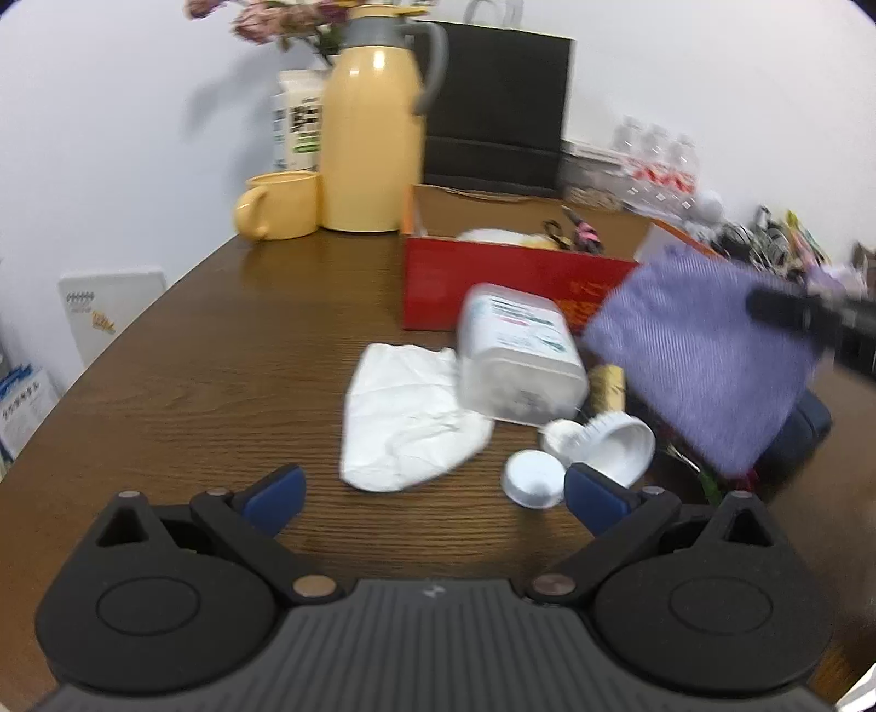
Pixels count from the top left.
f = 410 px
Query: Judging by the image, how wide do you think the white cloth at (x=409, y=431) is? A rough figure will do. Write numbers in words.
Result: eight centimetres
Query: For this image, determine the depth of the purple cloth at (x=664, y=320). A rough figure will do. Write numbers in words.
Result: nineteen centimetres
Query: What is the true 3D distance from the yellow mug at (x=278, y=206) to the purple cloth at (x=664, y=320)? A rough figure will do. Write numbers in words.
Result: forty-four centimetres
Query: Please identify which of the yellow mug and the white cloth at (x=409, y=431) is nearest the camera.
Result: the white cloth
